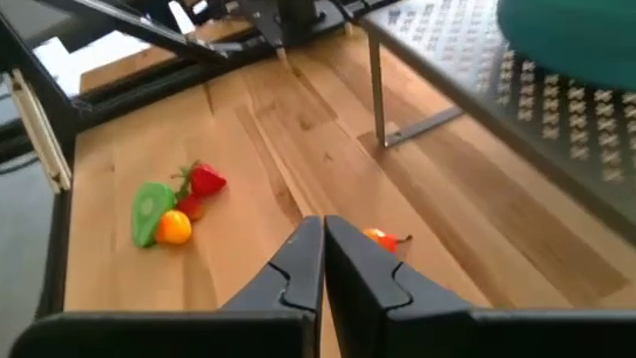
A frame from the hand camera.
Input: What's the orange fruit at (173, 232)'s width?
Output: 30 millimetres
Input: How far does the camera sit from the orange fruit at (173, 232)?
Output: 340 millimetres
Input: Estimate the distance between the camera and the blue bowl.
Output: 159 millimetres
